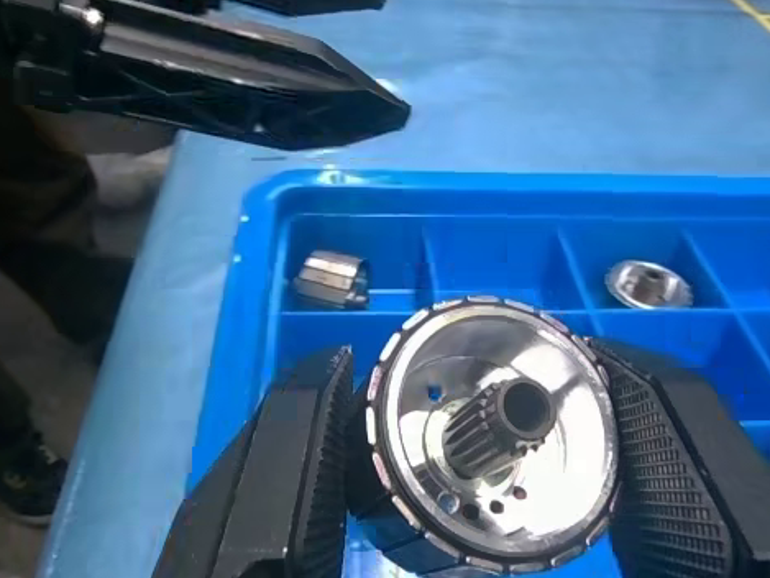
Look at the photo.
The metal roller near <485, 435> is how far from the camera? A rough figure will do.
3 in
